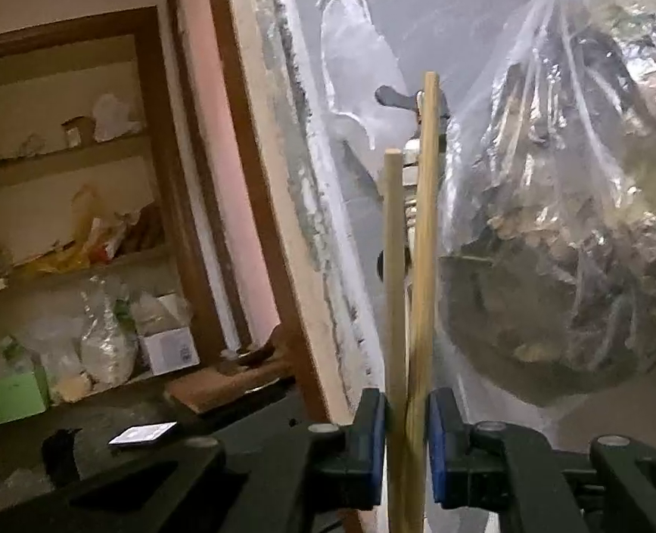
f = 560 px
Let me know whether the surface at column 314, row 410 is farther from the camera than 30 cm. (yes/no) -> Yes
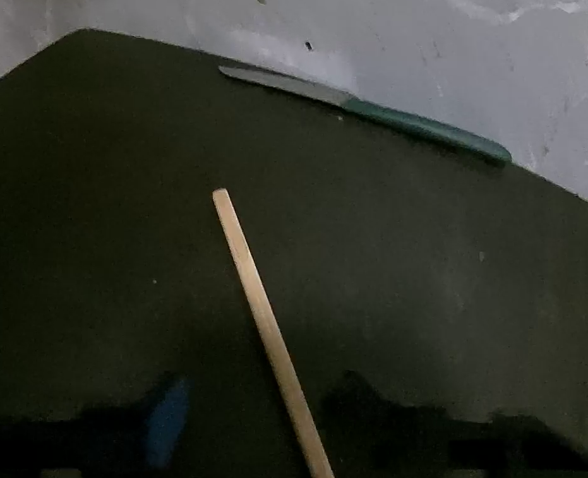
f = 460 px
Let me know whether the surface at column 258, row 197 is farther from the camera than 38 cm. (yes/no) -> No
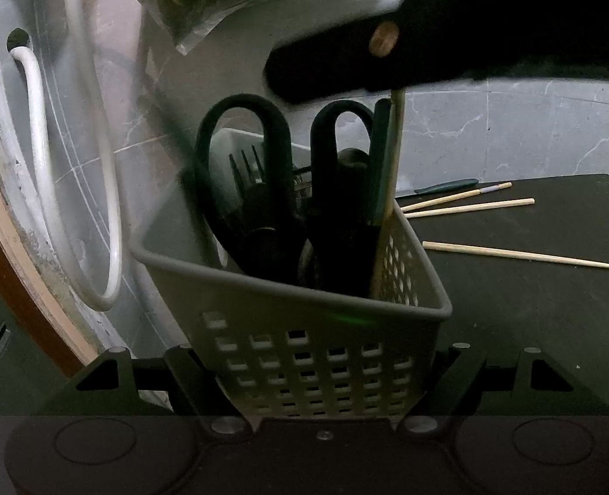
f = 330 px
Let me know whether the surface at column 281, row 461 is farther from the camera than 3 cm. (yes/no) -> Yes
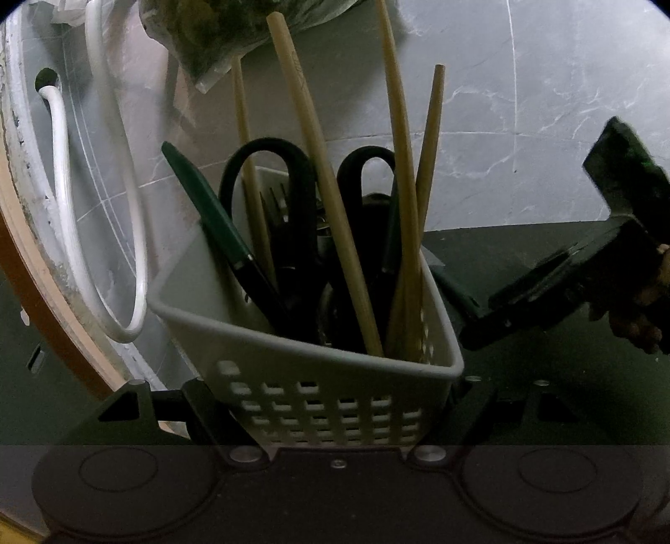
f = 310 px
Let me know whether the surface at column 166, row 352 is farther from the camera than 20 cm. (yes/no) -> Yes
